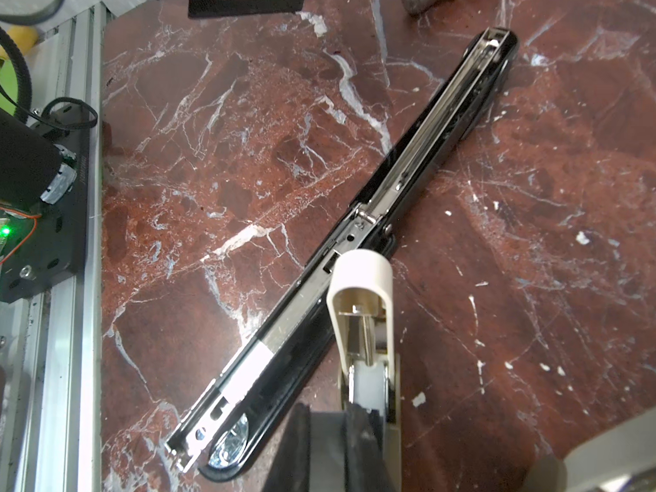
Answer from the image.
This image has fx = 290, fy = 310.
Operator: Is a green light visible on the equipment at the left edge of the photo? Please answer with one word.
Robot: Yes
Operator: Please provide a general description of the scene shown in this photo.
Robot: A long black and silver stapler lies open diagonally across a reddish-brown, marble-patterned surface with white veins. A cream-coloured object with a rounded top and metal parts inside stands in front of it, near the dark gripper at the bottom edge. Metal rails and dark equipment with a small green light are visible along the left side.
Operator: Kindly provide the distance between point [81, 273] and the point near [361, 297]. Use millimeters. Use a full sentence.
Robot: Point [81, 273] and the point near [361, 297] sit about 239 millimeters from each other.
